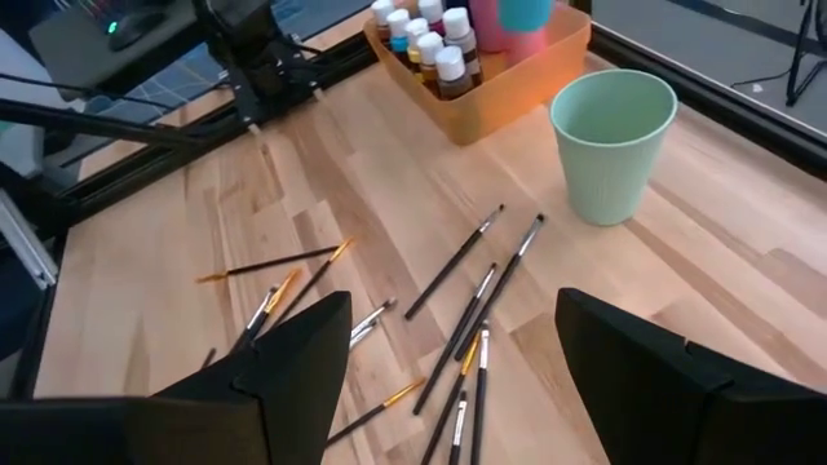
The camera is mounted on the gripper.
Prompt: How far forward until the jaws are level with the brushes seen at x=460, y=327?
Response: I'd say 0.195m.

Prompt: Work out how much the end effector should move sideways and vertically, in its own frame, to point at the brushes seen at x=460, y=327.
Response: Move 0.022m to the right and 0.136m down.

